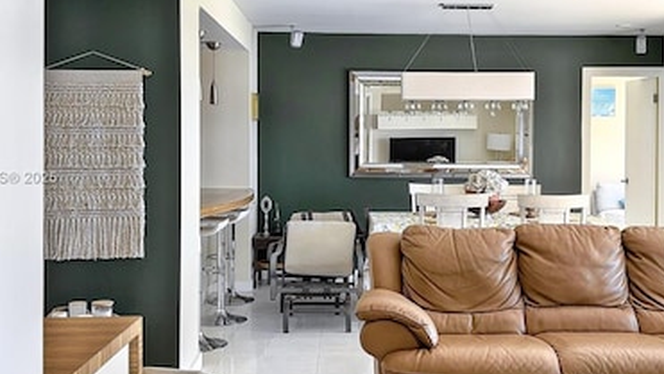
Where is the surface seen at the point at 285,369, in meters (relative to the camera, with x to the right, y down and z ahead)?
(-0.26, 1.06, 4.64)

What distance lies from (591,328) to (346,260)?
2309 millimetres

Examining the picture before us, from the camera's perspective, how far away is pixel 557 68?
769 cm

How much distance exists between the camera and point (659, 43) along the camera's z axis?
7622 mm

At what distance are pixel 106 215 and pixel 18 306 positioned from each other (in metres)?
3.12

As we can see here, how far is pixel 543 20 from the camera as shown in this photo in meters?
6.83

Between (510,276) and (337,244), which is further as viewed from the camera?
(337,244)

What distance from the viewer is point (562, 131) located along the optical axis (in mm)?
7738

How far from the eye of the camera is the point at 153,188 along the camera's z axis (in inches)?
168

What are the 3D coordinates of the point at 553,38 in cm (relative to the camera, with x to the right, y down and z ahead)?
(219, -147, 767)

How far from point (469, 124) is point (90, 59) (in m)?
4.44

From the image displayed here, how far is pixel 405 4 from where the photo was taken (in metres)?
6.10

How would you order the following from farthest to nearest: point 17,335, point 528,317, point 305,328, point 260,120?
1. point 260,120
2. point 305,328
3. point 528,317
4. point 17,335

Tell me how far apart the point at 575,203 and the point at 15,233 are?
4.81 metres

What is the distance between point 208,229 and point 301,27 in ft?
9.35

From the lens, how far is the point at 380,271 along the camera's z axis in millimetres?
3901

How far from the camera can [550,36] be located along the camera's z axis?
7.67 metres

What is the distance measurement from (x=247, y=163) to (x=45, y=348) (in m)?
5.57

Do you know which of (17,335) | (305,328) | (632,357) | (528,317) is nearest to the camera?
(17,335)

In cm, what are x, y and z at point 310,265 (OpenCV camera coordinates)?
(-15, 57, 576)

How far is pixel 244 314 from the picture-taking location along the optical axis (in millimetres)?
6233

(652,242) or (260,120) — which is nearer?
(652,242)

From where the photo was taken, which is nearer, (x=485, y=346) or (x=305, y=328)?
(x=485, y=346)
